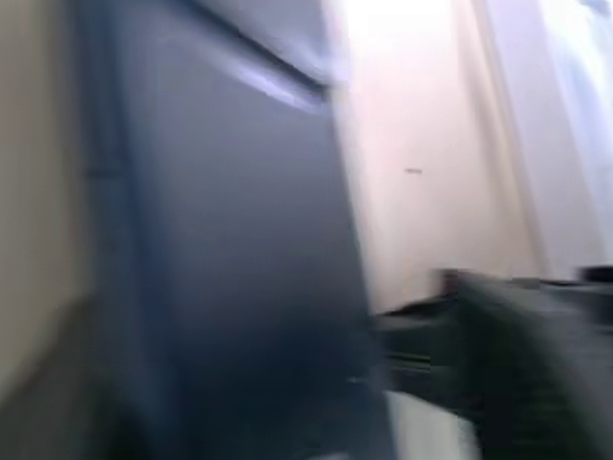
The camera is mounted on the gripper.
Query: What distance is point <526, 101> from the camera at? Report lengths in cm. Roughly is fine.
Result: 25 cm
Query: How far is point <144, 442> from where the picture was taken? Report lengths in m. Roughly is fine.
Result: 0.07 m
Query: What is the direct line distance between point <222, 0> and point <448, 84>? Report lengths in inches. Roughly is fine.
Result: 5 in
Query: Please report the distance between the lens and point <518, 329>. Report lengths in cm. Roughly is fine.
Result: 8 cm
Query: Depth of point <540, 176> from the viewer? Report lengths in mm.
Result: 253 mm
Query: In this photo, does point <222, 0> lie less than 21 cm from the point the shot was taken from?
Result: yes
